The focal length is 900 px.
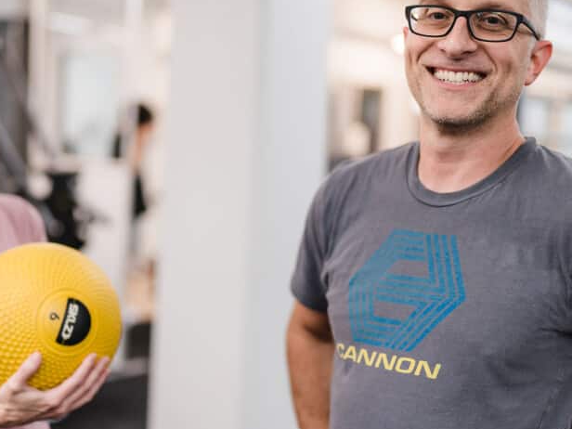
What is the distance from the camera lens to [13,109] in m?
8.83

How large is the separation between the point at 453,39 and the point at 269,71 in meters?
1.82

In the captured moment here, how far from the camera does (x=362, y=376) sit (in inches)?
54.5

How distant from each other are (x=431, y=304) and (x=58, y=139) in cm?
824

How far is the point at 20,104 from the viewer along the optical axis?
19.8 ft

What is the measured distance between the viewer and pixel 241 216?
3143 mm

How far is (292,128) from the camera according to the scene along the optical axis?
327 cm

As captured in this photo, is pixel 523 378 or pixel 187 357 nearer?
pixel 523 378

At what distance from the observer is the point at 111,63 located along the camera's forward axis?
9.34 metres

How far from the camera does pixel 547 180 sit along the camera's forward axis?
1.32 meters

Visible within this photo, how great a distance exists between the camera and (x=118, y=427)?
504cm

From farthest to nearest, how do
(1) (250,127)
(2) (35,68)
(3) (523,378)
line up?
1. (2) (35,68)
2. (1) (250,127)
3. (3) (523,378)

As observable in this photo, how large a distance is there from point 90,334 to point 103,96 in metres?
8.18

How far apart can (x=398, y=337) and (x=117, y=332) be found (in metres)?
0.54

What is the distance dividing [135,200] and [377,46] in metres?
5.50

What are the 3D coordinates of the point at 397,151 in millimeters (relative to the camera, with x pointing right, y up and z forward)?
(188, 105, 1536)

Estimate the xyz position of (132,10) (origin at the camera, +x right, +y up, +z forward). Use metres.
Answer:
(-1.15, 1.53, 6.77)

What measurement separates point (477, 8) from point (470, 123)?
16 cm

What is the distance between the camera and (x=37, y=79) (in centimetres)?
902

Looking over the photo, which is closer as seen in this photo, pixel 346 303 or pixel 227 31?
pixel 346 303

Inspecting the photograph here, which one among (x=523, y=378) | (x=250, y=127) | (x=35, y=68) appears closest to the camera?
(x=523, y=378)

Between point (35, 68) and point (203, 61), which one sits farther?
point (35, 68)

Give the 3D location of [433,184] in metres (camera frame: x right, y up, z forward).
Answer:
(0.23, 0.05, 1.42)
